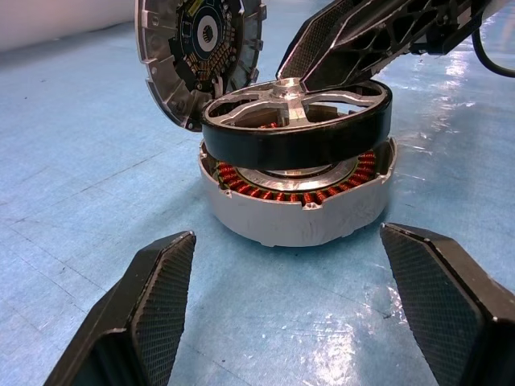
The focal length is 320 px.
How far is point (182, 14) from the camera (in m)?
0.126
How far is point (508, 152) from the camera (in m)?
0.191
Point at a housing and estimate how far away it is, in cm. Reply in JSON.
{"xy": [300, 211], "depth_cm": 11.6}
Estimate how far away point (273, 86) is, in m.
0.147
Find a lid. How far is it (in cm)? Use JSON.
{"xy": [198, 56], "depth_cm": 14.4}
